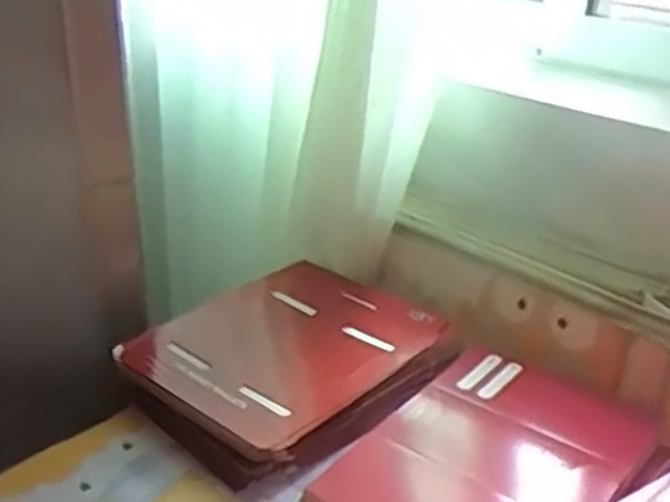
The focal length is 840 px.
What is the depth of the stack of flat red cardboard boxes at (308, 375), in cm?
78.2
